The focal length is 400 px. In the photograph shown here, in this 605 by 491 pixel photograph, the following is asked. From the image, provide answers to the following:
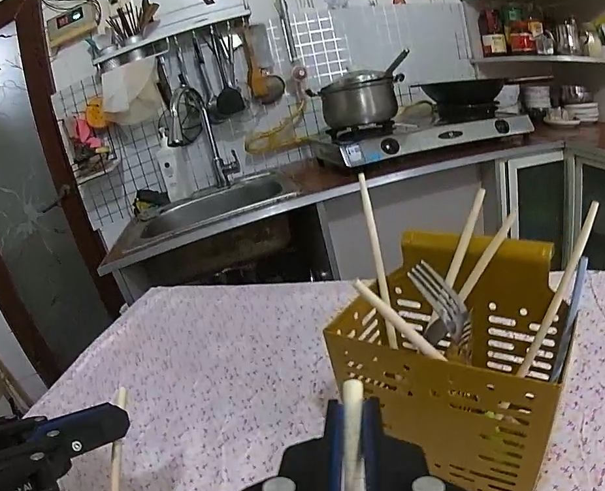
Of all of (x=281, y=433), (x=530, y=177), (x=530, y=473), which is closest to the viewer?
(x=530, y=473)

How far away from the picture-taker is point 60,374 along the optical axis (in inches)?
66.59

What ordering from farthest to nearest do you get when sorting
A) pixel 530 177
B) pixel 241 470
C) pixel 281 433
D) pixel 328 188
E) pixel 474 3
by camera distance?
pixel 474 3 > pixel 530 177 > pixel 328 188 > pixel 281 433 > pixel 241 470

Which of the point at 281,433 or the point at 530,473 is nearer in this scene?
the point at 530,473

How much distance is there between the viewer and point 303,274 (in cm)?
148.9

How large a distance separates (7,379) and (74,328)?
545mm

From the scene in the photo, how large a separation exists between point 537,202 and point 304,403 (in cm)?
124.9

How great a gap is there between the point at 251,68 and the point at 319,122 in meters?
0.36

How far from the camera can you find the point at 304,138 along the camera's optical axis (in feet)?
5.18

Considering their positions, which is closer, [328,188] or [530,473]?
[530,473]

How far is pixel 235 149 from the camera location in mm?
1497

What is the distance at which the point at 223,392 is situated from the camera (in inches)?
16.31

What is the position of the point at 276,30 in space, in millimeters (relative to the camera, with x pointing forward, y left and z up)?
(1420, 121, 848)

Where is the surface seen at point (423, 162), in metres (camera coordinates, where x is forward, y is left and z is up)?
(1.124, -0.344, 0.248)

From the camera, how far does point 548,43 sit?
4.394 ft

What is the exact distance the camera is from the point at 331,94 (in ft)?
4.01

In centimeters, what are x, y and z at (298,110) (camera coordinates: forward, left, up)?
(154.1, 2.4, 54.0)

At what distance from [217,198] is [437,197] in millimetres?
698

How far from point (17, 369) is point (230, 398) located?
6.198 feet

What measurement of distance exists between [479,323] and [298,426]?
0.19 metres

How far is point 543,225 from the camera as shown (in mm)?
1291

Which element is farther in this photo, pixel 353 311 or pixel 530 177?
pixel 530 177

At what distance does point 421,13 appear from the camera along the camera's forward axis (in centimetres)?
151.8
